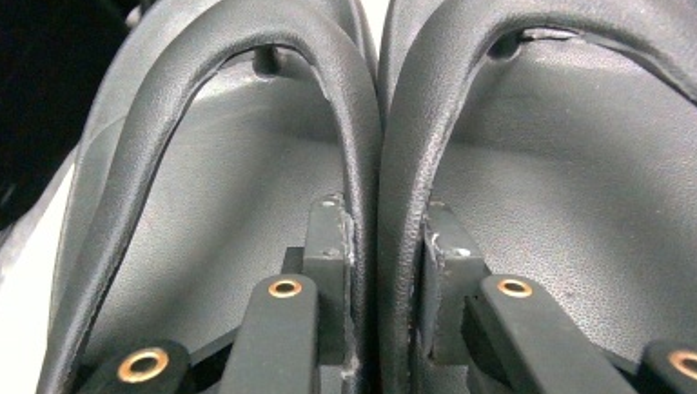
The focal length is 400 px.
distance from camera to the spot at pixel (x=17, y=155), in cm?
Answer:
100.3 centimeters
distance from camera to the spot at pixel (x=33, y=282), in cm?
Answer:
37.8 centimeters
distance from camera to the spot at pixel (x=26, y=157), in cm?
Answer:
102.7 centimeters
distance from camera to the spot at pixel (x=33, y=256), in cm?
Answer:
38.8 centimeters
distance from camera to the spot at pixel (x=64, y=35), in cm?
Answer:
100.7 centimeters
